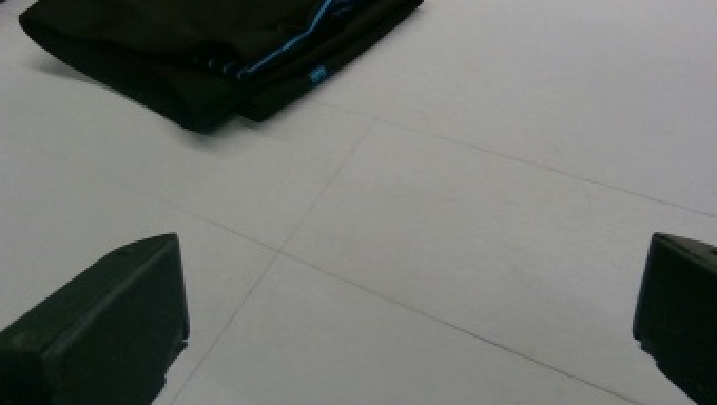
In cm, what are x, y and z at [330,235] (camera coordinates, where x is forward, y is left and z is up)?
(20.5, 1.3, -1.5)

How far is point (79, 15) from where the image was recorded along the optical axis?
0.909 feet

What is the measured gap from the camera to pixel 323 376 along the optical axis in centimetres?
16.6

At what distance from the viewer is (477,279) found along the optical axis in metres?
0.186

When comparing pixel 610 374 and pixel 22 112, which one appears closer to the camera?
pixel 610 374

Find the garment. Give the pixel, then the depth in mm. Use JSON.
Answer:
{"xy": [205, 41], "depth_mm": 239}

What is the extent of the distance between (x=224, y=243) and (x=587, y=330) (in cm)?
15.4

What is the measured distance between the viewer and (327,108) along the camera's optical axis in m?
0.258

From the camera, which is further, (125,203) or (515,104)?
(515,104)

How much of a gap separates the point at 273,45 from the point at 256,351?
151 millimetres

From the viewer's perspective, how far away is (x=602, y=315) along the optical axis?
172 millimetres

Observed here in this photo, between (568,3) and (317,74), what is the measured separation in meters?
0.182

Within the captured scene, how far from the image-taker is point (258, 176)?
0.755ft

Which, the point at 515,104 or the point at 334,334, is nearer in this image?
the point at 334,334

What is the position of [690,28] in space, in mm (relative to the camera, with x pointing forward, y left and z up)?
(283, -206, 108)

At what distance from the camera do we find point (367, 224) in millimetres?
207

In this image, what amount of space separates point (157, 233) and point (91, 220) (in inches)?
1.44

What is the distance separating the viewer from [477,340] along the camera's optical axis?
0.170 metres
